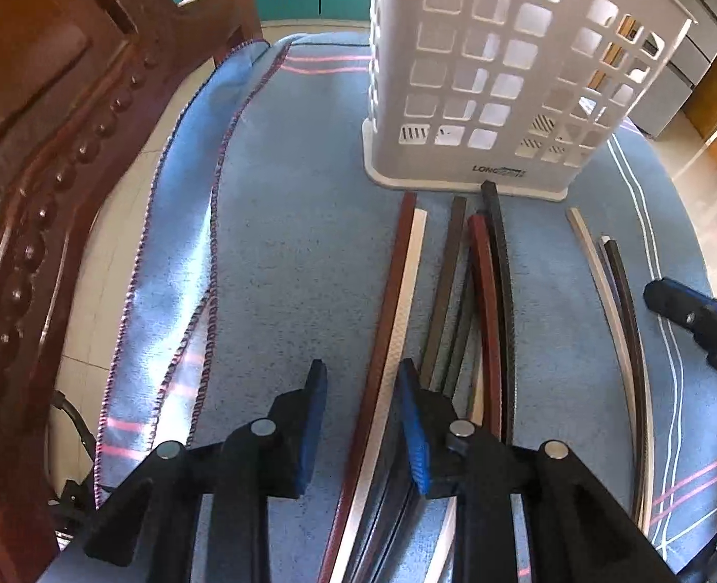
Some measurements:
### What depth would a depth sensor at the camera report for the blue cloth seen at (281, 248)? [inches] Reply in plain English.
6.5 inches from the camera.

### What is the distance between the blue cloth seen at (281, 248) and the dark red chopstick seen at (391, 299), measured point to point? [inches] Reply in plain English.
That's roughly 2.6 inches.

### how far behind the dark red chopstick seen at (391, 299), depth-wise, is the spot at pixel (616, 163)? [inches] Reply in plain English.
Approximately 2.5 inches.

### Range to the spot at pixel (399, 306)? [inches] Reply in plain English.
Its depth is about 6.1 inches.

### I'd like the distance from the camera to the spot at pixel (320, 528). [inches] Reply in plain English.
Its depth is about 4.5 inches.

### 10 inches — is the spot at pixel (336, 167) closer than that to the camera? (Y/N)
Y

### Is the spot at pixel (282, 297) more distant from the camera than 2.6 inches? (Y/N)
Y

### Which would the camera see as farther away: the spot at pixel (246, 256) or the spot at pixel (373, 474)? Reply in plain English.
The spot at pixel (246, 256), it's more distant.

